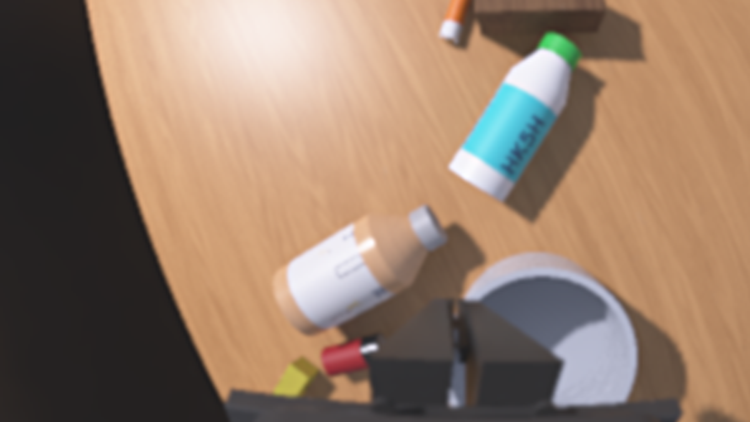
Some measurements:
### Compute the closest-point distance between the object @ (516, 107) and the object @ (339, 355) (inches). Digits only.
5

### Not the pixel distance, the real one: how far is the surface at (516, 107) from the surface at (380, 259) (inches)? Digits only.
5

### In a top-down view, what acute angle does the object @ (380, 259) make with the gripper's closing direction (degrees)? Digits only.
32

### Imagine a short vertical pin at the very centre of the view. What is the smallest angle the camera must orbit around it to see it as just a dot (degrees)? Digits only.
17

